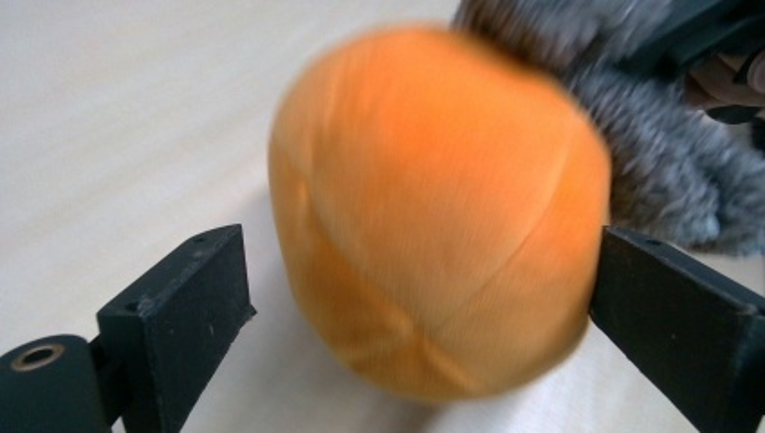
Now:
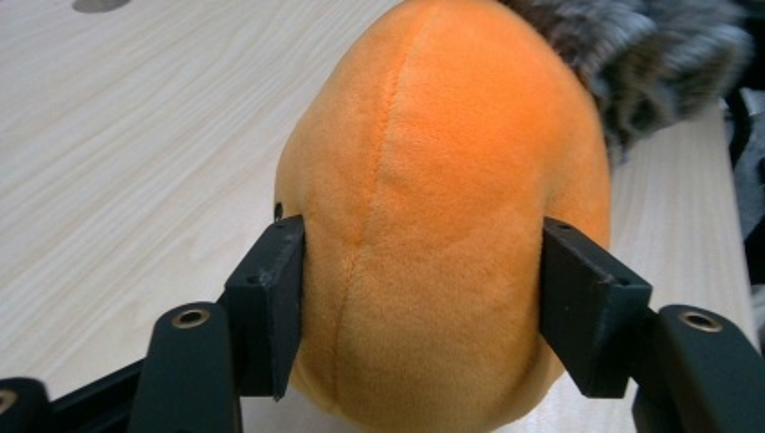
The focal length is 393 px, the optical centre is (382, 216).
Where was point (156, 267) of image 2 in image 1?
hidden
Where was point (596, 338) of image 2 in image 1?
on the gripper
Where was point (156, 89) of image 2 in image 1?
[204, 70]
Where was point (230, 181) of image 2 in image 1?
[265, 183]
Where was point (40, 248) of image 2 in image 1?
[61, 215]
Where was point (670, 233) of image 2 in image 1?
hidden
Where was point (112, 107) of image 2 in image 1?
[157, 80]
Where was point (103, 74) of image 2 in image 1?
[154, 44]
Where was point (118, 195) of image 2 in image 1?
[148, 175]
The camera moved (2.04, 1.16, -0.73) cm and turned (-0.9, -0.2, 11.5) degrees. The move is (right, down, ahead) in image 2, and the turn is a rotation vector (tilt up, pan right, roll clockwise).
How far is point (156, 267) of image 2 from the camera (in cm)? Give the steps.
In image 1: hidden, so can't triangulate
Depth ≈ 18.7 cm
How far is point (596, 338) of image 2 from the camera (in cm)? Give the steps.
In image 1: it moves with the camera, so can't triangulate
Depth ≈ 6.7 cm
